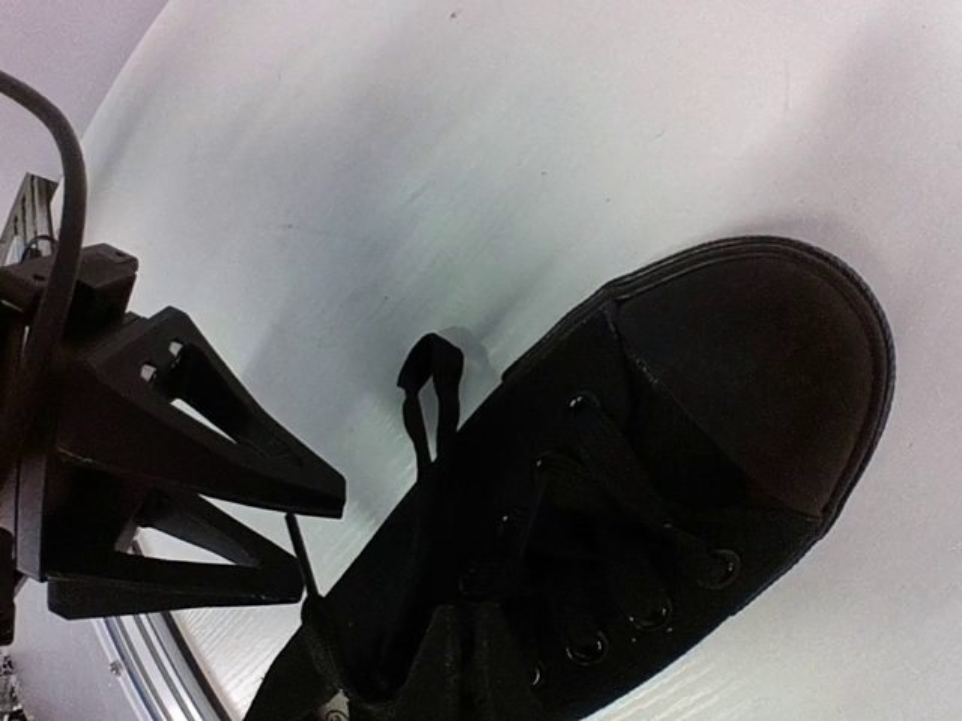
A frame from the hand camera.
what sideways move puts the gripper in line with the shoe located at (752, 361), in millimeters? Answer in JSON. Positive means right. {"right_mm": 57}
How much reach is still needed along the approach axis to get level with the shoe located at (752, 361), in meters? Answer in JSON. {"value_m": 0.027}
